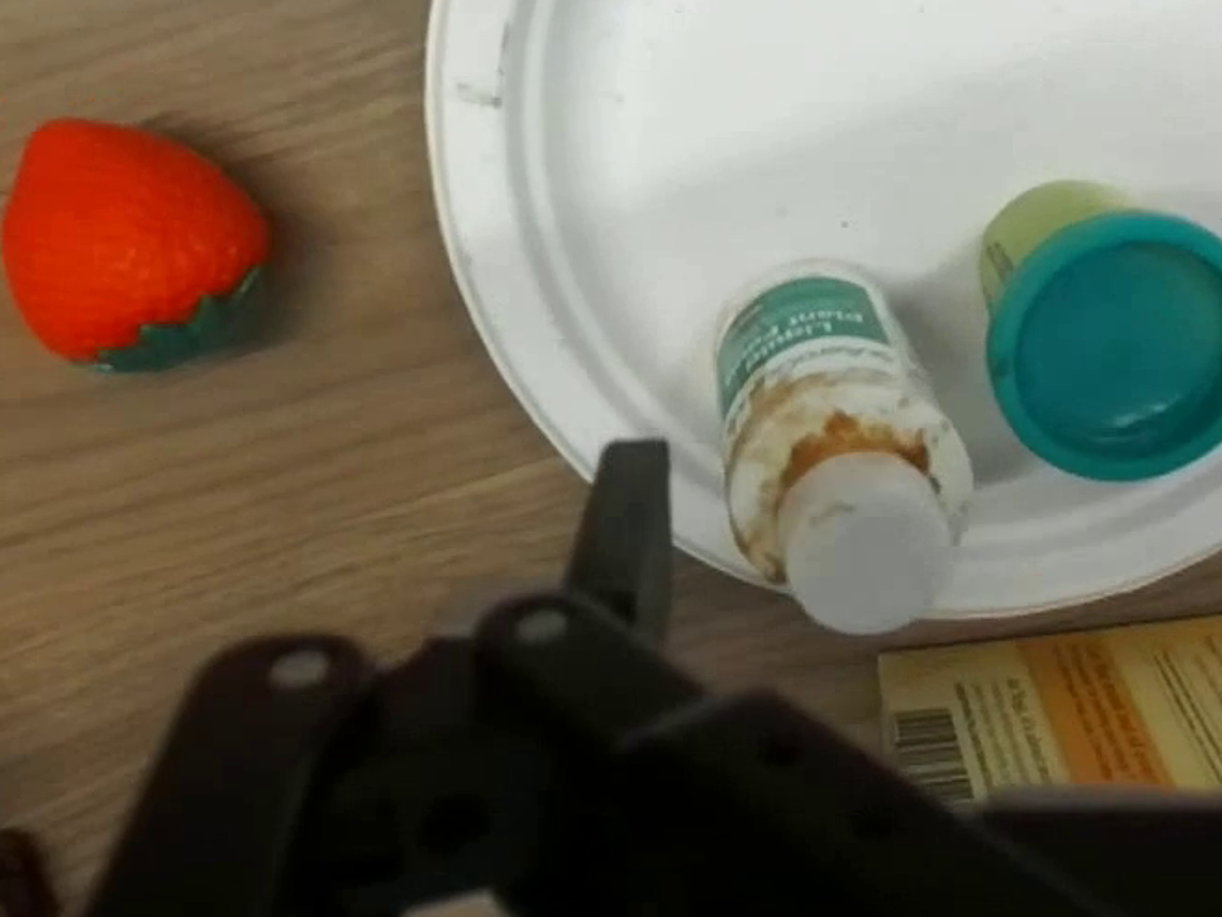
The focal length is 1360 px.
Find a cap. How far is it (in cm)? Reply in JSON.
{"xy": [861, 519], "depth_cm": 20.5}
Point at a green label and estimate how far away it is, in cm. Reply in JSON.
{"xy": [821, 306], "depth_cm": 26.3}
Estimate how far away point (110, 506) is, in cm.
30.4
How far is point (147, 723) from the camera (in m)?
0.32
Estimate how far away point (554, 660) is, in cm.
10.9
